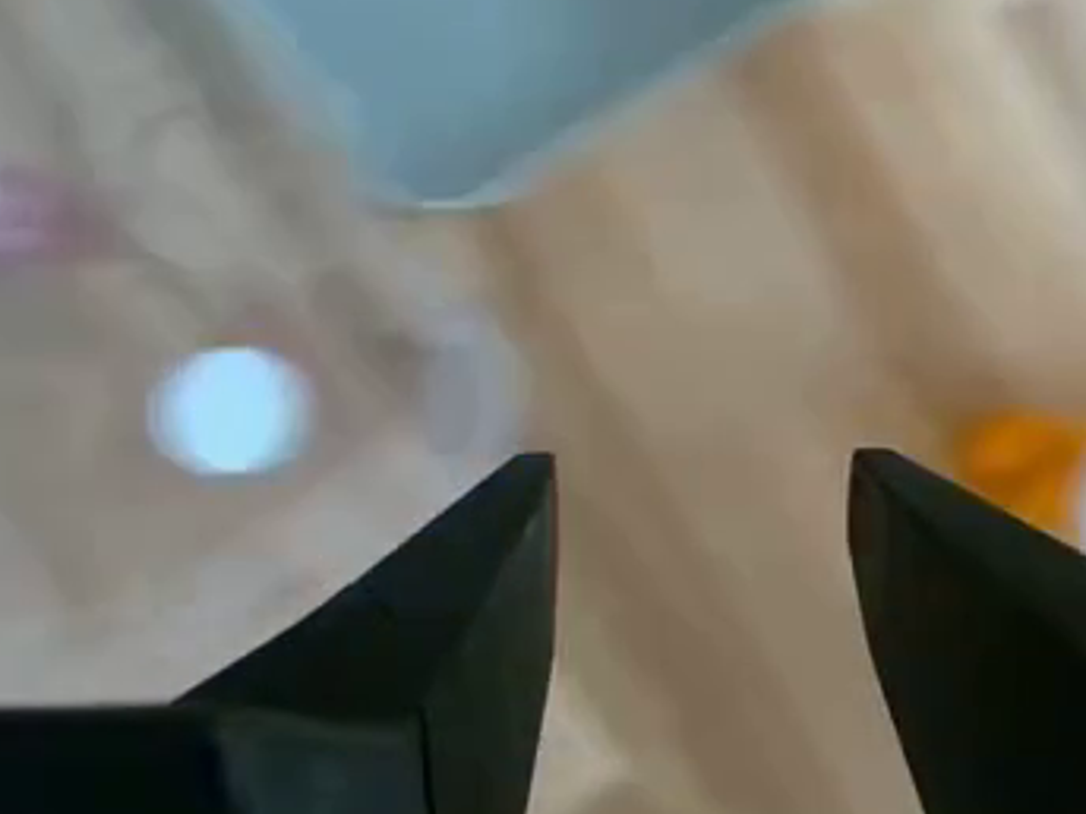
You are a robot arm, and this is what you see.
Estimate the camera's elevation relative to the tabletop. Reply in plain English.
The camera is at 28.6 cm.
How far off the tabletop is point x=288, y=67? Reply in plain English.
It's 0.0 cm up.
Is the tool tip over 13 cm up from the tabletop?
yes
